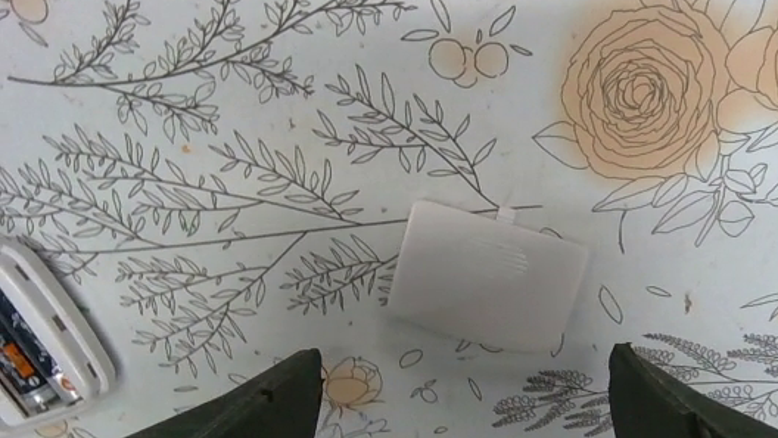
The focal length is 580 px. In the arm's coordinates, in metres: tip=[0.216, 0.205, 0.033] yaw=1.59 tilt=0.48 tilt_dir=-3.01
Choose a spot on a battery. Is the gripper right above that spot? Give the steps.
Battery: at (9, 314)
Spot straight below the gripper: (470, 328)
Gap right in the image ≈ -0.128 m
Gap up in the image ≈ 0.008 m
Image right, in the arm's axes = (cos(yaw), sin(yaw)) = (cos(1.59), sin(1.59)) = (-0.019, 1.000)
Image up, in the arm's axes = (-sin(yaw), cos(yaw)) = (-1.000, -0.019)
Move = gap right * image right + gap up * image up = -0.128 * (-0.019, 1.000) + 0.008 * (-1.000, -0.019) = (-0.006, -0.128) m
Goal = tip + move = (0.216, 0.205) + (-0.006, -0.128) = (0.210, 0.077) m
Length of the move = sqrt((-0.006)^2 + (-0.128)^2) = 0.128 m
Lined up (within 0.02 m)? 0.128 >= 0.02, so no
